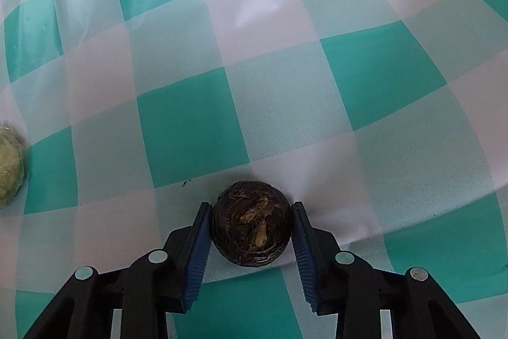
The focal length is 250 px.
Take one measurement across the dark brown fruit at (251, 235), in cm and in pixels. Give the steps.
Physical size ≈ 4.0 cm
Edges: (251, 180), (251, 267)
Apparent size = 267 - 180 = 87 px
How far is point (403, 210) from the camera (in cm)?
9.3
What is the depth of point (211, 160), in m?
0.135
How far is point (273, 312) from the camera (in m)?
0.100
